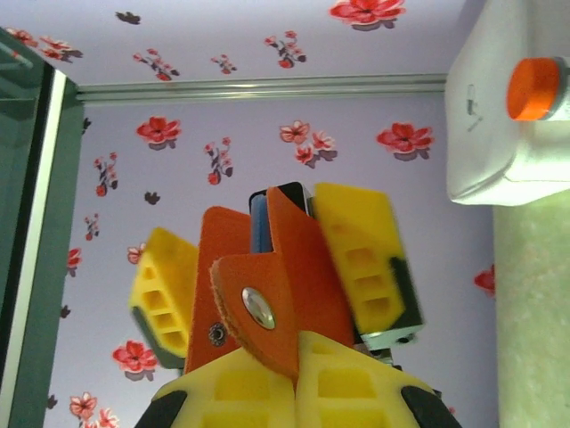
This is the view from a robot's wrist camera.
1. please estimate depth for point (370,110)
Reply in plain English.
Along the camera's viewing axis, point (370,110) is 77 centimeters out.
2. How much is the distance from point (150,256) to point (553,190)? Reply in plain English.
From point (150,256) to point (553,190) it is 46 centimeters.
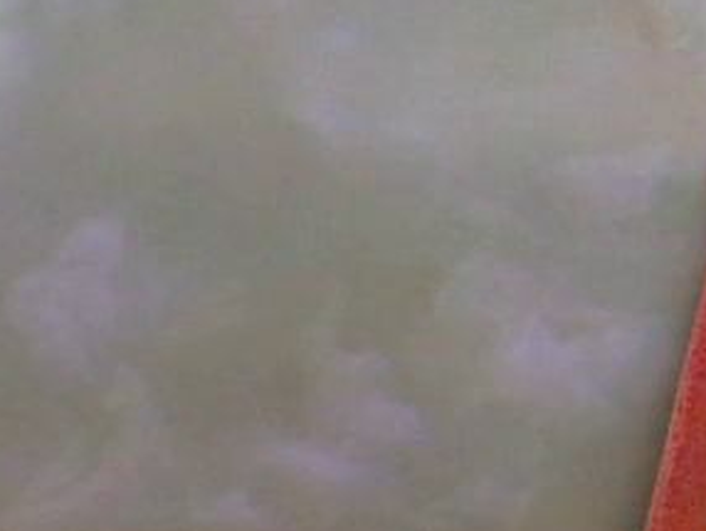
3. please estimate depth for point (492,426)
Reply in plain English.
Along the camera's viewing axis, point (492,426) is 10 centimeters out.
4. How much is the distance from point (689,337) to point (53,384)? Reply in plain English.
From point (689,337) to point (53,384) it is 6 centimeters.
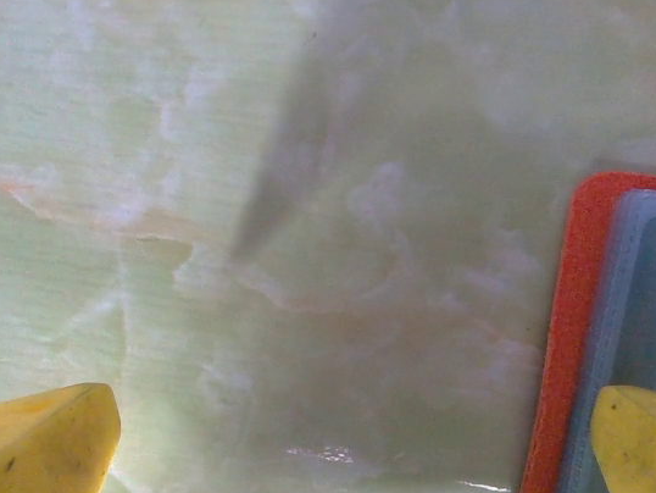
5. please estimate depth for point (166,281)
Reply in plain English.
Along the camera's viewing axis, point (166,281) is 11 centimeters out.
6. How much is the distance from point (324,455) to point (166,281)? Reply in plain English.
From point (324,455) to point (166,281) it is 5 centimeters.
